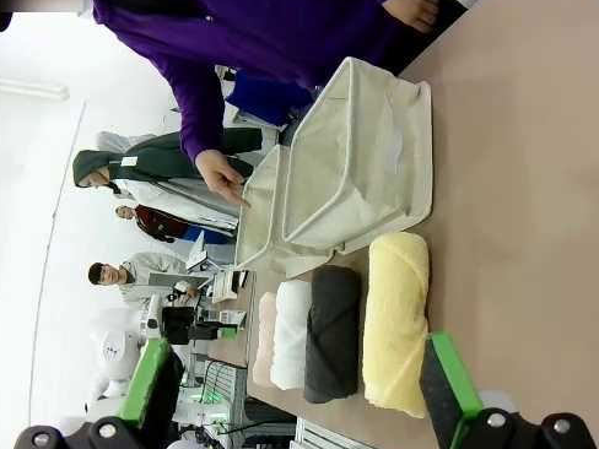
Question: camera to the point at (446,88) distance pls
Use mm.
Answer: 586

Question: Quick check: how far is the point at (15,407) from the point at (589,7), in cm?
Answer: 576.1

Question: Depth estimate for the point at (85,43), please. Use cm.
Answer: 470.4

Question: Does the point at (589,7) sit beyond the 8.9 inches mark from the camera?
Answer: yes

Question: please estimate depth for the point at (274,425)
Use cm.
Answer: 208.6

